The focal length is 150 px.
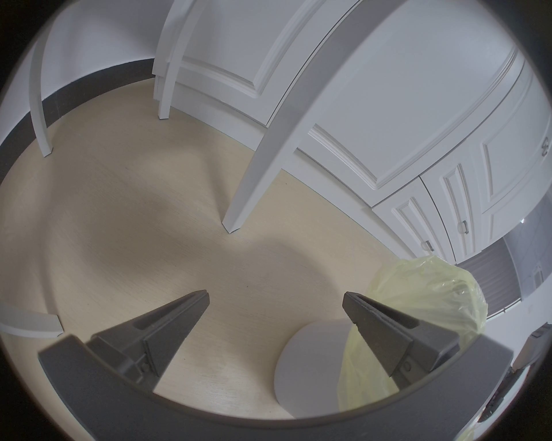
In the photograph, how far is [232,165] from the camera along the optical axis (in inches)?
13.19

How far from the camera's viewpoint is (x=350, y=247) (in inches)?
16.52

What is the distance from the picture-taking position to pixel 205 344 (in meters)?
0.15

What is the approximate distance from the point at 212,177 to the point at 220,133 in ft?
0.60

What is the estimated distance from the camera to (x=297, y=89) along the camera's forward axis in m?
0.09

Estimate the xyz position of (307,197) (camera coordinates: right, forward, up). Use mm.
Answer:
(92, 427, 68)

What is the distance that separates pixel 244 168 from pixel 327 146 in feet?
0.70

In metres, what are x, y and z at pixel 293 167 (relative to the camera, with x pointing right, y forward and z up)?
(0.052, 0.418, 0.157)

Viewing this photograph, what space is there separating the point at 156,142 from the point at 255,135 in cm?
24.5

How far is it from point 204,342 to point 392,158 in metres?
0.53

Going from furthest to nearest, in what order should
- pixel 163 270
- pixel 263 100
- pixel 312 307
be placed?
pixel 263 100, pixel 312 307, pixel 163 270

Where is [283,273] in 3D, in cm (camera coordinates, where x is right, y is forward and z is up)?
(1.3, 26.5, -9.7)

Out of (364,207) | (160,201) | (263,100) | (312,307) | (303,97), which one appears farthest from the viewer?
(364,207)

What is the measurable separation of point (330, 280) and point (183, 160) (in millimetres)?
416

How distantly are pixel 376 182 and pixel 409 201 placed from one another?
146mm

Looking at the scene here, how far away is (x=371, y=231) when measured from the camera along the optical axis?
53.1 centimetres

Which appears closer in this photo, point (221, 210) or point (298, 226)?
point (221, 210)

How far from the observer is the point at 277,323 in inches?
8.36

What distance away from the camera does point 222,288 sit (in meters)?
0.20

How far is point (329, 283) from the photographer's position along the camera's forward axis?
311 millimetres

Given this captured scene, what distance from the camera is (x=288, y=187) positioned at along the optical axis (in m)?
0.40

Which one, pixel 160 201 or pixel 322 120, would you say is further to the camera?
pixel 322 120

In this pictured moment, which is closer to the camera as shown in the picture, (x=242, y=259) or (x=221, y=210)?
(x=242, y=259)
